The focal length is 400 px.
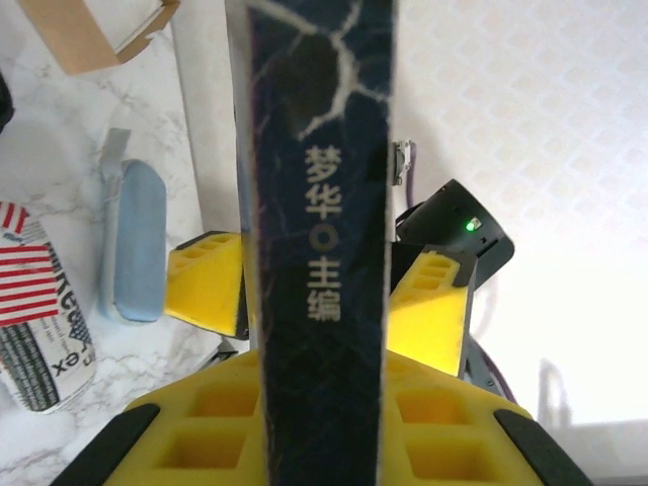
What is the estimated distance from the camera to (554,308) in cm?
60.5

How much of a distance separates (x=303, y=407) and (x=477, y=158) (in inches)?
24.26

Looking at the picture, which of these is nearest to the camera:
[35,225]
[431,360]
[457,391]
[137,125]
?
[457,391]

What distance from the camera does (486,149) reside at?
59.5cm

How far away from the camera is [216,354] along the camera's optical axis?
61.6cm

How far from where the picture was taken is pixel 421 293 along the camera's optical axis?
148mm

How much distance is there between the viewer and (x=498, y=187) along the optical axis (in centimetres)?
59.8

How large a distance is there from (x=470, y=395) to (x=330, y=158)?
5.1 centimetres

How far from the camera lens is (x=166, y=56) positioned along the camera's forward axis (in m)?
0.58

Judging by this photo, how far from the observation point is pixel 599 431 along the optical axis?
620mm

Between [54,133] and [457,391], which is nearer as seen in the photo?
[457,391]

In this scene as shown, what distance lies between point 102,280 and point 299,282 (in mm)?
391

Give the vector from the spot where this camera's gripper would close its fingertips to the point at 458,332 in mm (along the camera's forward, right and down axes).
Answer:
(51, 49, 4)

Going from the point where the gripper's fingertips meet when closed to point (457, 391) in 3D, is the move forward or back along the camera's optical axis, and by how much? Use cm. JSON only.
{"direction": "back", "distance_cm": 2.6}

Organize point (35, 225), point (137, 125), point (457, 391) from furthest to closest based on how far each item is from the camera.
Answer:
point (137, 125) > point (35, 225) > point (457, 391)

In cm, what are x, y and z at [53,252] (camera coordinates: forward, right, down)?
(29.4, -20.2, 0.9)

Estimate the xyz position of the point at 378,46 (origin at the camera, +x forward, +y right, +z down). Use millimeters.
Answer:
(39, 5, -19)

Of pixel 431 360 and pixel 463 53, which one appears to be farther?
pixel 463 53

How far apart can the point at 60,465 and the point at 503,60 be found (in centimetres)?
70.8

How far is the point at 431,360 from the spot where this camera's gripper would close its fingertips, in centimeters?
6.3

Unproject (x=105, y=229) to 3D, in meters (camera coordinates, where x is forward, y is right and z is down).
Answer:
(0.392, -0.216, -0.012)

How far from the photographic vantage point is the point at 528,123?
58.5cm

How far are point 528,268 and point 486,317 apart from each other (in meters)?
0.10

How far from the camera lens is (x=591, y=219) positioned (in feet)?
1.92

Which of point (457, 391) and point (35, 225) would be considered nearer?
point (457, 391)

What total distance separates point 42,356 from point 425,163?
1.729ft

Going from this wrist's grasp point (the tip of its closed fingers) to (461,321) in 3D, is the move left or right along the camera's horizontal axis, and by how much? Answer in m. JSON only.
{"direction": "right", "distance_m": 0.051}
